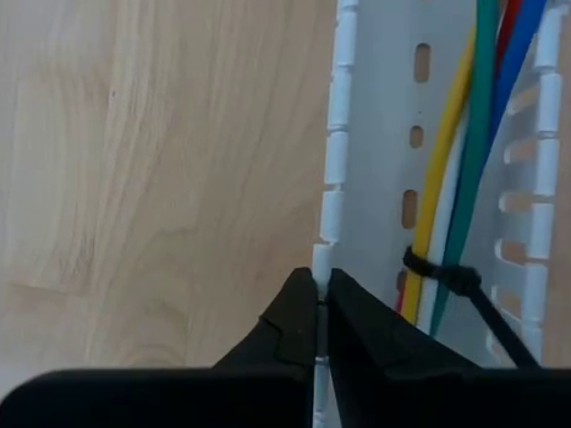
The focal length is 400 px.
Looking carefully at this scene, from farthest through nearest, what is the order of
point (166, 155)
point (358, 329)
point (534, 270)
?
1. point (166, 155)
2. point (534, 270)
3. point (358, 329)

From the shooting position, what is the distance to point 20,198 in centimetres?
16.1

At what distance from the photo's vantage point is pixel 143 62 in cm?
14.9

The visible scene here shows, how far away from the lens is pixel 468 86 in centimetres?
12.2

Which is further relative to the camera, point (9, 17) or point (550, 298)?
point (9, 17)

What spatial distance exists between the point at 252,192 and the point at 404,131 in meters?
0.056

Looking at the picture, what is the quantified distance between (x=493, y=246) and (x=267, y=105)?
9.0 cm

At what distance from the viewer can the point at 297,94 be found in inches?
5.48

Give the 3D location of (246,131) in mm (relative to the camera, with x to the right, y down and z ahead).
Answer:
(-14, -30, 143)

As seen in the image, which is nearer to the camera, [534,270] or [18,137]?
[534,270]

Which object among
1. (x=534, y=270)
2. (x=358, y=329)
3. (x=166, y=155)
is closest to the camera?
(x=358, y=329)

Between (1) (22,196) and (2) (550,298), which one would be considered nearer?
(2) (550,298)

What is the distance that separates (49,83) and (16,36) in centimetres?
2.5

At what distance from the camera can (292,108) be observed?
0.458 ft

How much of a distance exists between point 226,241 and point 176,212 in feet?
0.073

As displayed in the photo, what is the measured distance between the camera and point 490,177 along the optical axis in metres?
0.127

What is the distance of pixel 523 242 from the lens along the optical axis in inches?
4.75

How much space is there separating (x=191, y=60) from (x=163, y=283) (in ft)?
0.274

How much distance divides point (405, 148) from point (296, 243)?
4.9 cm

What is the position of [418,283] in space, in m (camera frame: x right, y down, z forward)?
(0.043, 0.022, 0.127)

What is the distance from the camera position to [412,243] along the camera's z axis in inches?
5.13

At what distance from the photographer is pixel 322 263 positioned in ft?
0.336

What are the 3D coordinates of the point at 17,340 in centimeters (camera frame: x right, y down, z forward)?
(-11.1, 5.2, 16.3)
